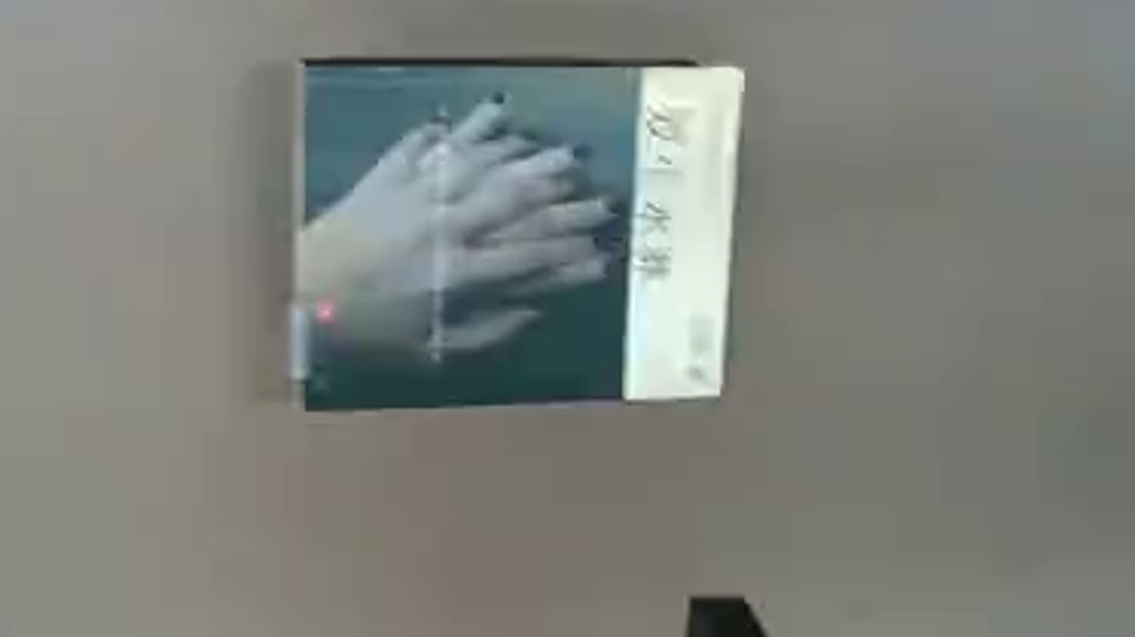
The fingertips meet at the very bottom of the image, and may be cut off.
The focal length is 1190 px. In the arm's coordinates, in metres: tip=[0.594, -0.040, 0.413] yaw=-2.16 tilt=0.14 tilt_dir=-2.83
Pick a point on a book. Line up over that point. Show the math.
Book: at (514, 227)
Where the gripper would land: (313, 164)
Gap right in the picture ≈ 0.093 m
Gap up in the picture ≈ -0.033 m
Picture right, in the arm's axes = (cos(yaw), sin(yaw)) = (cos(-2.16), sin(-2.16)) = (-0.556, -0.831)
Picture up, in the arm's axes = (-sin(yaw), cos(yaw)) = (0.831, -0.556)
Move = gap right · picture right + gap up · picture up = 0.093 · (-0.556, -0.831) + (-0.033) · (0.831, -0.556) = (-0.079, -0.059) m
Goal = tip + move = (0.594, -0.040) + (-0.079, -0.059) = (0.515, -0.099) m
Distance to move = √((-0.079)² + (-0.059)²) = 0.099 m
Lined up to begin with (within 0.02 m)? 0.099 ≥ 0.02, so no
